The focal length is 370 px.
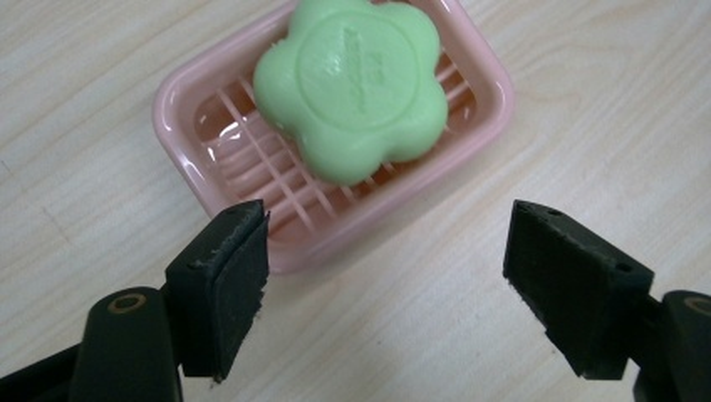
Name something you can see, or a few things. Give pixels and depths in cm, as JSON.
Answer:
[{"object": "pink soap dish", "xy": [482, 126], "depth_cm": 13.8}, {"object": "green flower-shaped soap", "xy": [352, 89], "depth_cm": 11.2}]

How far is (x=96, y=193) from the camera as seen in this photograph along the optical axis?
0.153 metres

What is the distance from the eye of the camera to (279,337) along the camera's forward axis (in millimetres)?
156

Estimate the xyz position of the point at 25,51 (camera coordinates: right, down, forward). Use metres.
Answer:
(-0.140, -0.064, 0.154)

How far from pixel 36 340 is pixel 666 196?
0.956ft

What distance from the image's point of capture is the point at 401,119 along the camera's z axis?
0.373 ft

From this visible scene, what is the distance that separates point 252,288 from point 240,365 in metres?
0.090

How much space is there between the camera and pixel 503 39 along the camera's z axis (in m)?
0.176

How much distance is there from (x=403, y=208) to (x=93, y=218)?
0.133 meters

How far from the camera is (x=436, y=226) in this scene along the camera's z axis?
0.166m

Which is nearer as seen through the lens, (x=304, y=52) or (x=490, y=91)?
(x=304, y=52)

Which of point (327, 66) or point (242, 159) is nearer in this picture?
point (327, 66)

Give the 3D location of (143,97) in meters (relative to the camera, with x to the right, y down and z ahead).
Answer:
(-0.092, -0.045, 0.157)

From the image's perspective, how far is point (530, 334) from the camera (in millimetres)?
167

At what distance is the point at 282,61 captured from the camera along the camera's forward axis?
11.3 cm

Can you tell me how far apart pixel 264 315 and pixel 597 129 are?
0.181 m

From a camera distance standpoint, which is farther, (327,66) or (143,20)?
(143,20)

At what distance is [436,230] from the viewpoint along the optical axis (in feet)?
0.545
